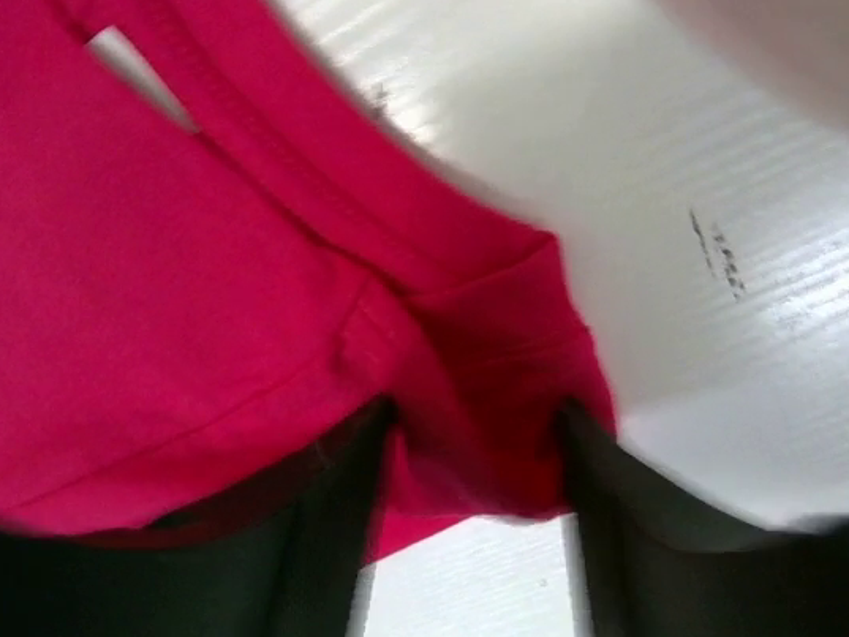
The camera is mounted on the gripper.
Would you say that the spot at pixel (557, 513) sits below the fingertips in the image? yes
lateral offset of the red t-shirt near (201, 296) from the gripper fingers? 6.3 cm to the left
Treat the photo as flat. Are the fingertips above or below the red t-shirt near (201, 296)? below
